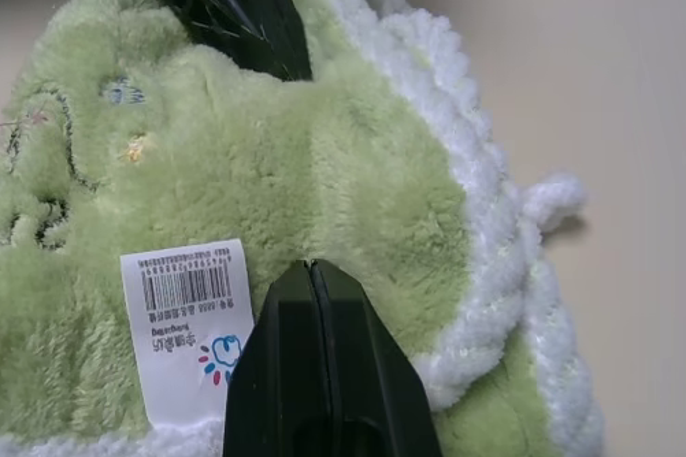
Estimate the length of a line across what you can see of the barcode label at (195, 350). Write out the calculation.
Actual span ≈ 3.9 cm
Endpoints: (180, 246), (205, 419)
Span in the image = sqrt((205 - 180)^2 + (419 - 246)^2) = 175 px
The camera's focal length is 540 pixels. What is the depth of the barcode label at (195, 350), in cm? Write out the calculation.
Depth = focal length * actual span / span in the image = 540 * 3.9 / 175 = 12.0 cm
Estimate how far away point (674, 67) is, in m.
0.139
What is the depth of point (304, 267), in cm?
11.9
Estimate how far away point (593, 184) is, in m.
0.132
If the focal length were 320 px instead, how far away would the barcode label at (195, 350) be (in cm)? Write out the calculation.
Depth = focal length * actual span / span in the image = 320 * 3.9 / 175 = 7.1 cm
